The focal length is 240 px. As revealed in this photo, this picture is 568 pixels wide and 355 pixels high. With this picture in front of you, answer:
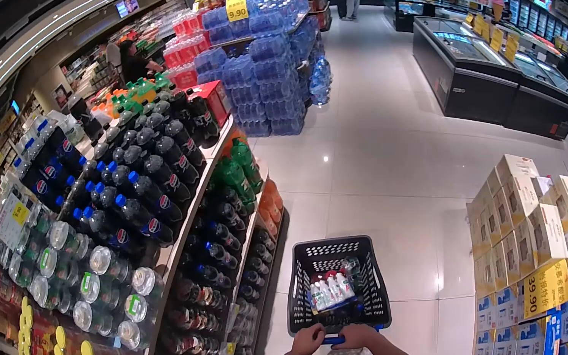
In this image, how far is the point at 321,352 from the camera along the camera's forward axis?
104.9cm

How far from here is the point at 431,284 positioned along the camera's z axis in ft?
3.727

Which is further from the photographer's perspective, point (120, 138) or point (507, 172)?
point (507, 172)

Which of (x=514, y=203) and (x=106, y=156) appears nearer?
(x=106, y=156)

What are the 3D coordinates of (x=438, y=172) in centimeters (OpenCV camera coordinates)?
(127.5, -5.5, 164.6)

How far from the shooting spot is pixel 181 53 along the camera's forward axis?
1.917m

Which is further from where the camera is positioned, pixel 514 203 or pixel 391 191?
pixel 391 191

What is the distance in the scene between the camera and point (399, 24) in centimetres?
379.5

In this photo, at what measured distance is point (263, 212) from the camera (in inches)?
52.34

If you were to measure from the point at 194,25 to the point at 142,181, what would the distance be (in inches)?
79.30

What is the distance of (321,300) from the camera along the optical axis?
38.47 inches

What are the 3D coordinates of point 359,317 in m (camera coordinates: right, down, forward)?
(0.372, 0.711, 0.986)

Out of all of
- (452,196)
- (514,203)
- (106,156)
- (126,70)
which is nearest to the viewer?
(106,156)

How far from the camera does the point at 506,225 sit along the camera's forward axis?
81.2cm

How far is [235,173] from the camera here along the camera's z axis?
3.502 feet

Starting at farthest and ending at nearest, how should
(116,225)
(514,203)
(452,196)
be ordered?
(452,196), (514,203), (116,225)

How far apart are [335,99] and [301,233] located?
1624 millimetres

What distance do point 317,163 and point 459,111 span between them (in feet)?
5.360

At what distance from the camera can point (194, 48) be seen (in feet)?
6.137

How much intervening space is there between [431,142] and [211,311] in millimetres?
2142

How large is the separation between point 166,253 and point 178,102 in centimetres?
58.0

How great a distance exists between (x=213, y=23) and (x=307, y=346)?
2422 mm

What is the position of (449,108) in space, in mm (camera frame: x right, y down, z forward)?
(1691, -740, 1906)
